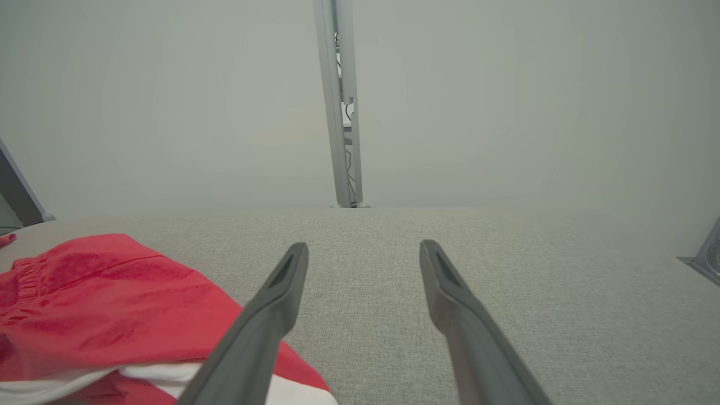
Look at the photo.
In terms of depth, which comes first from the camera: the garment seen at <100, 292> or the surface at <496, 83>? Answer in a sentence.
Answer: Of the surface at <496, 83> and the garment seen at <100, 292>, the one nearer the lens is the garment seen at <100, 292>.
Give me the direct distance from the garment seen at <100, 292> to the surface at <514, 174>. Answer in a sentence.
Answer: The garment seen at <100, 292> and the surface at <514, 174> are 73.8 cm apart.
Let me know the depth of the surface at <514, 174>. Answer in a sentence.
Answer: From the viewpoint of this photo, the surface at <514, 174> is 65.5 cm away.
Distance of the surface at <248, 349> from the lens? Answer in a sentence.
Answer: The distance from the camera to the surface at <248, 349> is 6.5 cm.
What's the depth of the surface at <156, 379> in this frame? Answer in a sentence.
Answer: The surface at <156, 379> sits 16.3 cm from the camera.
Depth ordering question: the surface at <386, 254> in front of the surface at <333, 57> relative to the camera? True or false?
Answer: true
From this vantage point, how far off is the surface at <156, 385>? Answer in a sentence.
Answer: The surface at <156, 385> has a depth from the camera of 16.5 cm.
Please estimate how far the surface at <248, 349> lies from the surface at <496, 83>. Answer in a sentence.
Answer: The surface at <248, 349> and the surface at <496, 83> sit about 66.1 cm from each other.
